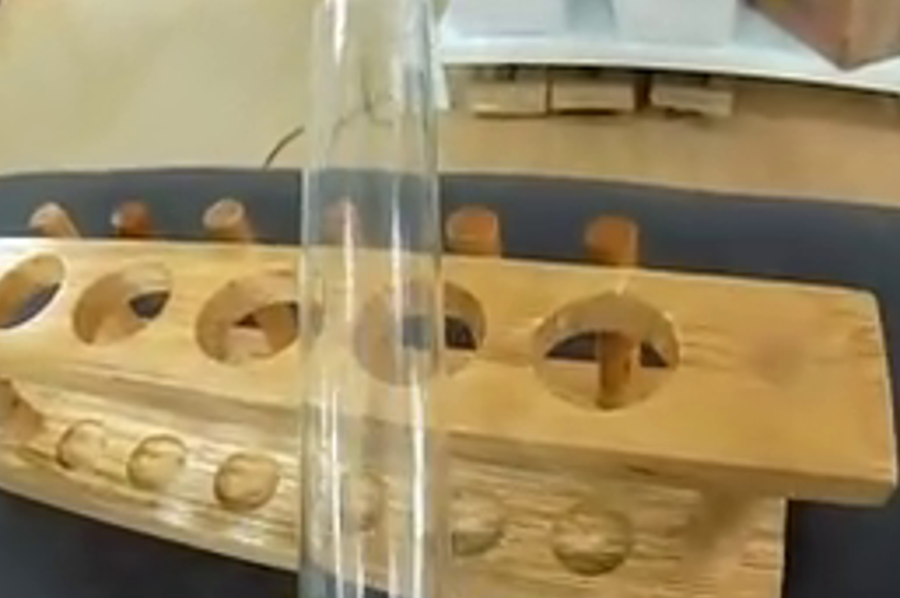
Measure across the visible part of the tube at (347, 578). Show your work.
Actual size ~ 1.9 cm
Endpoints: (298, 580), (438, 577)
Size in pixels = sqrt((438 - 298)**2 + (580 - 577)**2) = 140 px
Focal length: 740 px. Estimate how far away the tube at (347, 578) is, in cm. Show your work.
Distance from the camera = focal length * actual size / size in pixels = 740 * 1.9 / 140 = 10.0 cm
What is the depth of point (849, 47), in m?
1.13
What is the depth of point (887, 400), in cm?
9.0
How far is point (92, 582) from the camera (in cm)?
19.6
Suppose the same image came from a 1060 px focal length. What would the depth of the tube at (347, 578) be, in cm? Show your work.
Distance from the camera = focal length * actual size / size in pixels = 1060 * 1.9 / 140 = 14.4 cm
